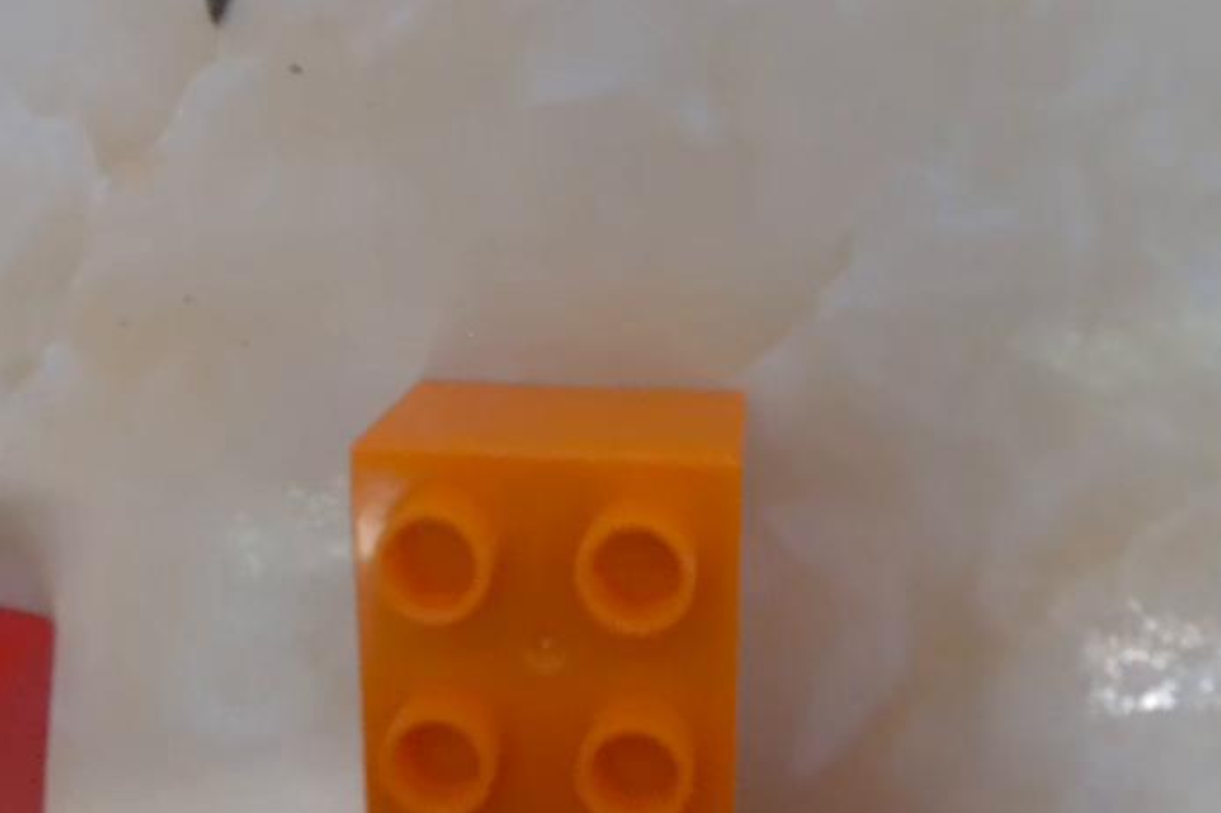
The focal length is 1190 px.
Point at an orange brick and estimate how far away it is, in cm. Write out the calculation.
Pixel: (541, 500)
Edge pixels: (360, 625), (737, 634)
Size in the image = sqrt((737 - 360)**2 + (634 - 625)**2) = 377 px
Actual size ~ 2.8 cm
Distance from the camera = focal length * actual size / size in the image = 1190 * 2.8 / 377 = 8.8 cm
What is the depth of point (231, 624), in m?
0.121
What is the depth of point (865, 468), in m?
0.113
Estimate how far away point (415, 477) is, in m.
0.087
